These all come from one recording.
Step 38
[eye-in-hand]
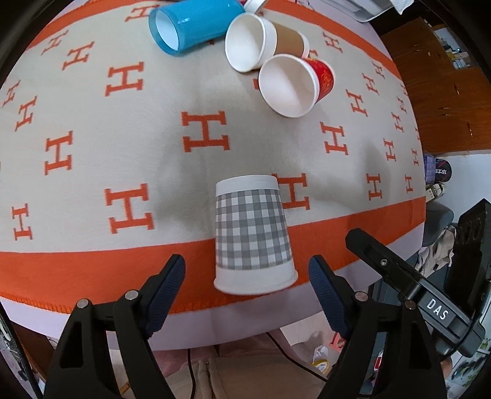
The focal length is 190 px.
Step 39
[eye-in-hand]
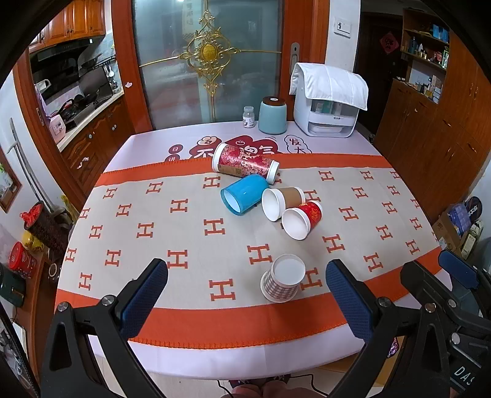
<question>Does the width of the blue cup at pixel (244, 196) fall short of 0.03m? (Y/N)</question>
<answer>N.</answer>
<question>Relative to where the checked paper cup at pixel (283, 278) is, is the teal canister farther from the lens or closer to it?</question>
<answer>Farther.</answer>
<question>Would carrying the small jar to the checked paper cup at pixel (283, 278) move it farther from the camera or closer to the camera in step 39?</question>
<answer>Closer.</answer>
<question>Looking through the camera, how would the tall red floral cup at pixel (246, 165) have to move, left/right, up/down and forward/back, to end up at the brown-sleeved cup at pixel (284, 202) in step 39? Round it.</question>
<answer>Right by 0.08m / down by 0.10m / back by 0.08m.</answer>
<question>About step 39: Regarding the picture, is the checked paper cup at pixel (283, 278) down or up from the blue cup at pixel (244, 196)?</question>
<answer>Down.</answer>
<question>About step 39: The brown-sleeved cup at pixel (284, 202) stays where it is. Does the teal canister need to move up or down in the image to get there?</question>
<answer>Down.</answer>
